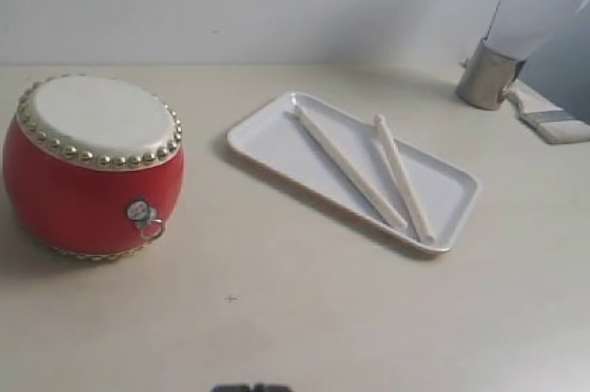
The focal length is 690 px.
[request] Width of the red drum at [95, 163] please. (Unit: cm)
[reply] Maybe 12.9 cm.
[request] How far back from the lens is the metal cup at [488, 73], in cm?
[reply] Estimated at 91.7 cm.
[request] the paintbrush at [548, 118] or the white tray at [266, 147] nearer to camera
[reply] The closer one is the white tray.
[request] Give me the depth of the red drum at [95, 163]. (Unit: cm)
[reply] The camera is 46.8 cm from the red drum at [95, 163].
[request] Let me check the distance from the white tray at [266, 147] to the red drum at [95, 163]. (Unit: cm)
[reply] approx 29.7 cm
